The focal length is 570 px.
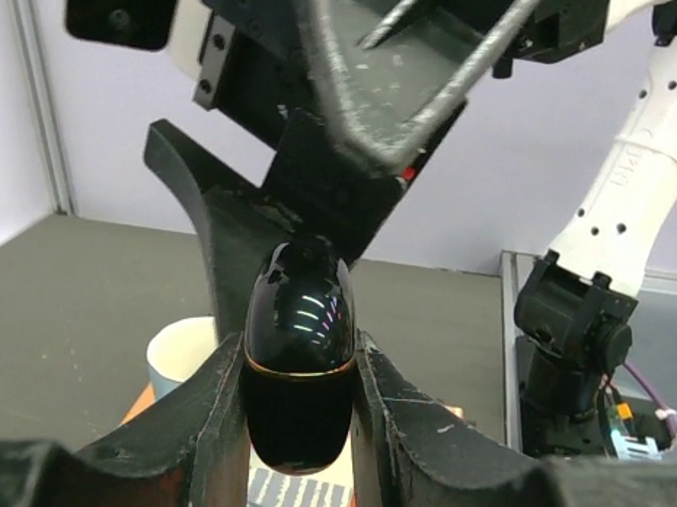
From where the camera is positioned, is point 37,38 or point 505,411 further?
point 37,38

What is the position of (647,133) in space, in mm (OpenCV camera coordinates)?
(238, -92, 457)

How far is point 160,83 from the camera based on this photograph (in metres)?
0.827

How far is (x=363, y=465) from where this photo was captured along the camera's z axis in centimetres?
9.6

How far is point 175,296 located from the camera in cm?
70.6

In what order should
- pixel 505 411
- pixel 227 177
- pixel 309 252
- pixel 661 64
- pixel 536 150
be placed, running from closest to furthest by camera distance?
pixel 309 252
pixel 227 177
pixel 661 64
pixel 505 411
pixel 536 150

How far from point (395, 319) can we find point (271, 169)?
0.482m

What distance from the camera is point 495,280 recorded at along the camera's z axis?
0.778m

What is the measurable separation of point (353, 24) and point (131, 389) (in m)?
0.501

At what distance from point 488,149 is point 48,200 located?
2.333ft

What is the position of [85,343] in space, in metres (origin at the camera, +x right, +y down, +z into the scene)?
(-0.284, 0.100, 0.615)

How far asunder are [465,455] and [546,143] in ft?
2.447

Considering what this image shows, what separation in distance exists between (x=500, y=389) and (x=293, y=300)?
1.703 feet

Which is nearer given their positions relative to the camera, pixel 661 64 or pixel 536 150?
pixel 661 64

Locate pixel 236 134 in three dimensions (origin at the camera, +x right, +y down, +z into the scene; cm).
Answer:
(-15.1, -17.4, 83.5)

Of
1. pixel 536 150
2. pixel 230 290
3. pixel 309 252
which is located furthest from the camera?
pixel 536 150

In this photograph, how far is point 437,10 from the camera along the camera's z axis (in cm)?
15.7

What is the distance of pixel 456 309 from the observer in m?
0.708

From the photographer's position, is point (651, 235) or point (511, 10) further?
point (651, 235)

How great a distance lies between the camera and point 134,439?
0.260ft

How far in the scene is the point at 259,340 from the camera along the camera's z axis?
111 mm

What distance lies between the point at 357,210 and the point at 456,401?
39.8 centimetres

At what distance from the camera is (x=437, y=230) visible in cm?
84.2
